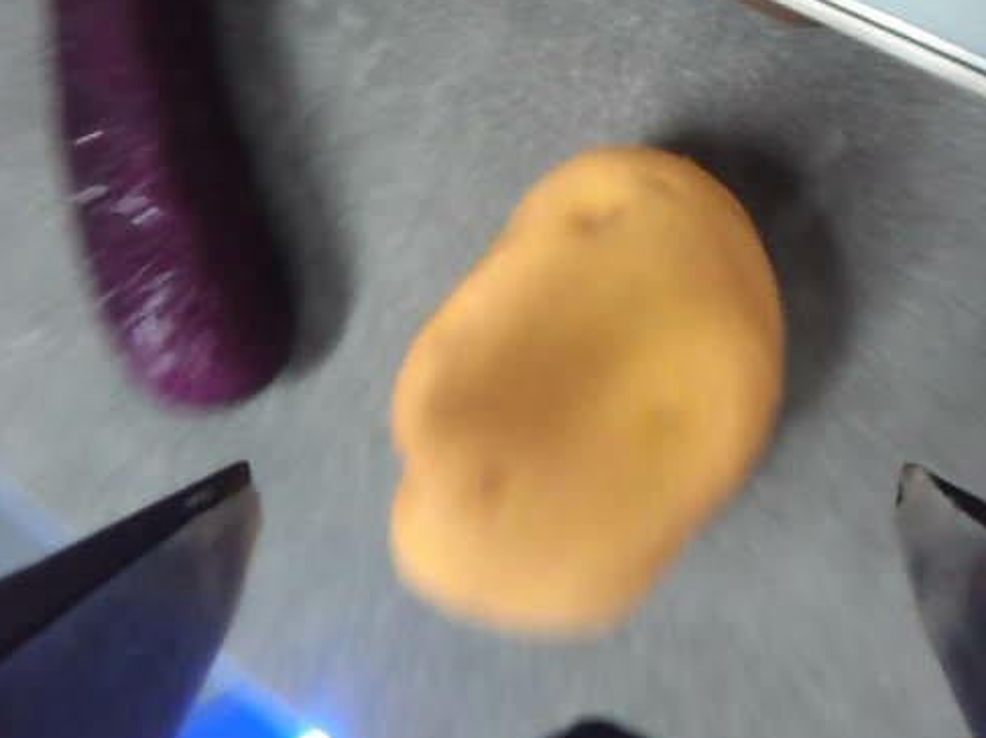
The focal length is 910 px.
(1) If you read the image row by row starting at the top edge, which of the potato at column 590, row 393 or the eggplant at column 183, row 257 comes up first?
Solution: The eggplant.
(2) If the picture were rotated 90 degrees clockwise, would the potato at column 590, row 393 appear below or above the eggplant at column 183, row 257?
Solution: Below.
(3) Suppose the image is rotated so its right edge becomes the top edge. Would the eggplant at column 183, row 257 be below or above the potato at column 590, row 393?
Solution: Below.
